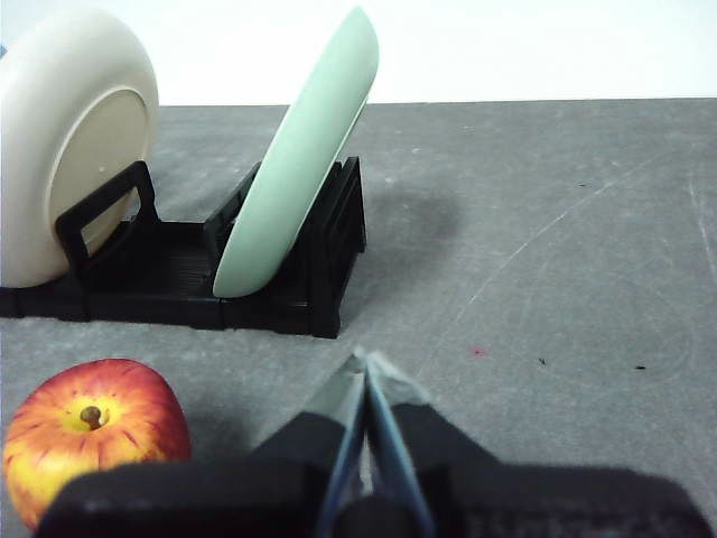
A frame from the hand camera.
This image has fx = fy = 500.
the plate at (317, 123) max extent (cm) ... 17
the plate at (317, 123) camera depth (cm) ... 24
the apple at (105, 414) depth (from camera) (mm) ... 208
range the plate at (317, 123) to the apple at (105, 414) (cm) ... 16
